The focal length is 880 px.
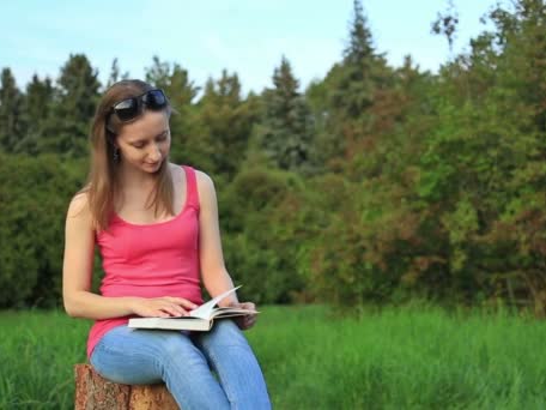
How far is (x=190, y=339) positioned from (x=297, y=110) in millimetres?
28021

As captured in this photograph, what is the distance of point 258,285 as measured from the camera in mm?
16803

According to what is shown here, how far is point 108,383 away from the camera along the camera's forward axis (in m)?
3.11

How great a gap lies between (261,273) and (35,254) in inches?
182

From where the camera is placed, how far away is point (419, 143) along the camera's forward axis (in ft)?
34.0

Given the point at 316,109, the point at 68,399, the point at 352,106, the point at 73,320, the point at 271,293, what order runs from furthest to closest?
the point at 316,109 → the point at 352,106 → the point at 271,293 → the point at 73,320 → the point at 68,399

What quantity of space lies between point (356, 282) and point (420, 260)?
1.11 meters

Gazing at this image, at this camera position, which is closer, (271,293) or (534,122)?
(534,122)

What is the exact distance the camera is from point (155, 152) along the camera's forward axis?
120 inches

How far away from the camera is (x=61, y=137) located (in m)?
24.0

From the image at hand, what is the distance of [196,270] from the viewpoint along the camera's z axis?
126 inches

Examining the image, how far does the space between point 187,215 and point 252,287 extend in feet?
45.0

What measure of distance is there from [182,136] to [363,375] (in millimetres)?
14343

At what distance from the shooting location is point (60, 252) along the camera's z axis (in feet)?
45.5

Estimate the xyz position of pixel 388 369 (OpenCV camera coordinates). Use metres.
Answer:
(0.71, 1.02, 5.43)

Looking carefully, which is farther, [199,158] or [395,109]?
[199,158]

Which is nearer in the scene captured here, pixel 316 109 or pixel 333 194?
pixel 333 194

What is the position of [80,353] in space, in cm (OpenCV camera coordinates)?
(-126, 97, 584)

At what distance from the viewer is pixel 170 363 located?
279cm

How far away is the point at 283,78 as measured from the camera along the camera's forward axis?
102ft

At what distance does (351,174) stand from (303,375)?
5842 millimetres

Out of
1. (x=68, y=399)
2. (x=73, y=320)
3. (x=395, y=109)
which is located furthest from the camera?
(x=395, y=109)

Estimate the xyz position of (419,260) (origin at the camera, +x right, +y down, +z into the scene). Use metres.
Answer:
(1.62, 0.61, 9.66)
